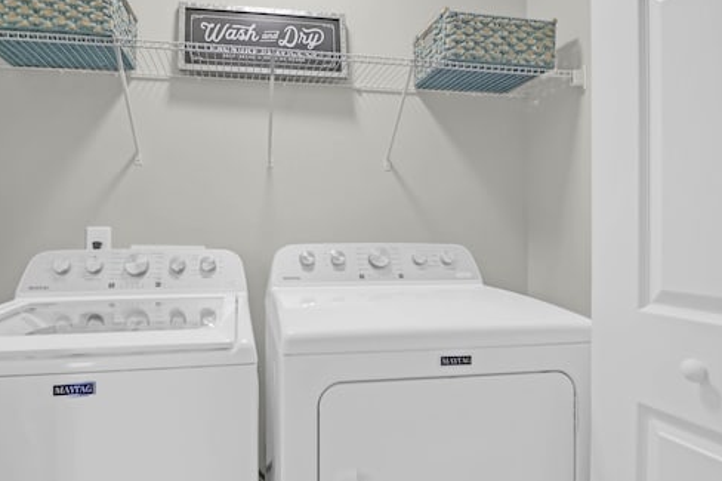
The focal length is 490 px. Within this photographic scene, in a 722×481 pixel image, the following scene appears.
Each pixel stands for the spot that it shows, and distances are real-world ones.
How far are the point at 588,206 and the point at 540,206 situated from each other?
0.95 ft

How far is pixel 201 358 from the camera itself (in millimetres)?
1067

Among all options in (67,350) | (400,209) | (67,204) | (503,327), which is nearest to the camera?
(67,350)

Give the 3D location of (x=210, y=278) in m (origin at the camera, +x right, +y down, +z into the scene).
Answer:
(-0.53, 0.14, 1.69)

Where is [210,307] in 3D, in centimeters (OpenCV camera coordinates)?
(-47, 21, 149)

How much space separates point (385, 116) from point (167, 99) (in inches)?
36.1

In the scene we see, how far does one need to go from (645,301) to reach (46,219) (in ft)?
6.46

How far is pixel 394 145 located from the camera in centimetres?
215

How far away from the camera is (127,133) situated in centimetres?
187

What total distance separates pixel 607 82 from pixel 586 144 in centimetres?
92

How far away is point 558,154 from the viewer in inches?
81.5

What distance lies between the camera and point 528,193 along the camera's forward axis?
229 cm

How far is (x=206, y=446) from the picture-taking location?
1075 millimetres

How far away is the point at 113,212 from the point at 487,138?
1643mm

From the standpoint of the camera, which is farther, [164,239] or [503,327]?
[164,239]

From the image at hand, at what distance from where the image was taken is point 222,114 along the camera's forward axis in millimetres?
1964

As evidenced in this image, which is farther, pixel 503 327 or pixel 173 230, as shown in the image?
pixel 173 230

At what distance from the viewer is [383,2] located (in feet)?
6.89

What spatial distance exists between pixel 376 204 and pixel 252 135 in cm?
61

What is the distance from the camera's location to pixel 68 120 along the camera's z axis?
182 cm

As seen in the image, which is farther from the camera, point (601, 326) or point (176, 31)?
point (176, 31)

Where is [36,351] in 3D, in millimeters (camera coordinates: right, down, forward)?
(-691, 236, 989)

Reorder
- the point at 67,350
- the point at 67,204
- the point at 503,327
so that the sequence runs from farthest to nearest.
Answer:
the point at 67,204
the point at 503,327
the point at 67,350
